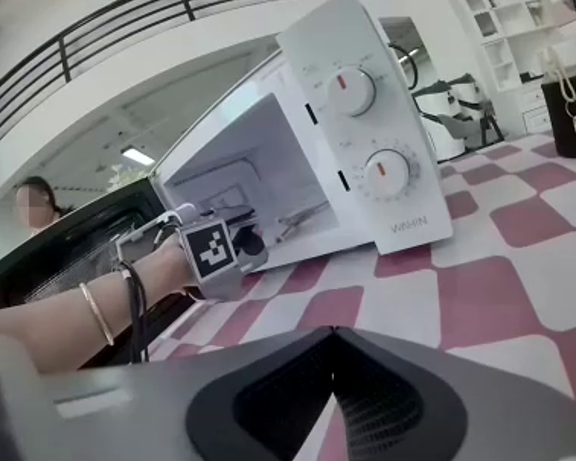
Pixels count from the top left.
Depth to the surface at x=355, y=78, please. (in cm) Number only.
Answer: 14.6
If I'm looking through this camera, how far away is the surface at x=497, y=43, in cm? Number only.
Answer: 122.5
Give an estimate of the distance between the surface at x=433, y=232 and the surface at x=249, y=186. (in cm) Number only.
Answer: 48.2
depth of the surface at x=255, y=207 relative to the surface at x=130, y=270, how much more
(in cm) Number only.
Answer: 39.5
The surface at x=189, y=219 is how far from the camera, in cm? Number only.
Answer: 26.0
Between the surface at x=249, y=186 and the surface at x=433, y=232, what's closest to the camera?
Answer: surface at x=433, y=232
